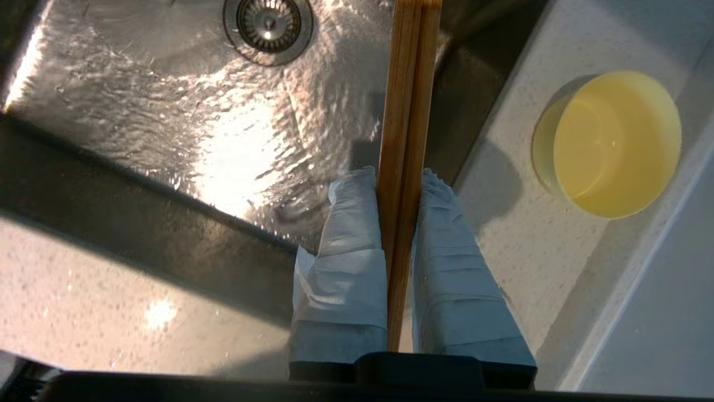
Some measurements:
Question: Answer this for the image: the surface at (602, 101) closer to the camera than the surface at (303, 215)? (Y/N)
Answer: Y

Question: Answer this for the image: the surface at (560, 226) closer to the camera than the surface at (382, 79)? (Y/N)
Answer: Y

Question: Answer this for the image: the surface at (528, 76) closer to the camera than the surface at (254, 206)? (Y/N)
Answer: Y

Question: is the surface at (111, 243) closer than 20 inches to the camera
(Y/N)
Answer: Y

